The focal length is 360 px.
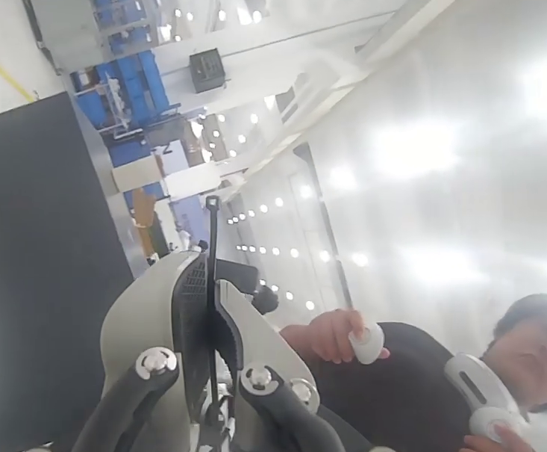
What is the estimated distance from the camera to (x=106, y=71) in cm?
552.3

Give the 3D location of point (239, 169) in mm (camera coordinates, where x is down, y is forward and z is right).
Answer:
(-1157, 7747, -724)

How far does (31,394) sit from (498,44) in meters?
5.069

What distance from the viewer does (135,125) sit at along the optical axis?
19.245ft

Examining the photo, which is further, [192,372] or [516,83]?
[516,83]

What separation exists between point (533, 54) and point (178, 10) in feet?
16.218

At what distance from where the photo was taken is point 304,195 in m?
7.466

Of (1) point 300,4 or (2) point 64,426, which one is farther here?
(1) point 300,4

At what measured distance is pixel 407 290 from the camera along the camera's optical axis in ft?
18.291

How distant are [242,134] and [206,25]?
2010 millimetres

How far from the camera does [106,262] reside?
29.38 inches

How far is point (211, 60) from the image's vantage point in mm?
6045

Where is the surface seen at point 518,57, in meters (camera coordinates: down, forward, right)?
(-1.653, 4.071, 2.408)

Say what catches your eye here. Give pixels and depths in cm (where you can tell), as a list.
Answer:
- straight zip tie [214,231]
- dark floor mat [10,208]: 69.5 cm

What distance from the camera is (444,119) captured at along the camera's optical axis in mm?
4883

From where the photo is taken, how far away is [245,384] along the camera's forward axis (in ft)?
0.269

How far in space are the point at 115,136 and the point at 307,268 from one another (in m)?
4.409

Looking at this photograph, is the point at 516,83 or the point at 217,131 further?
the point at 217,131
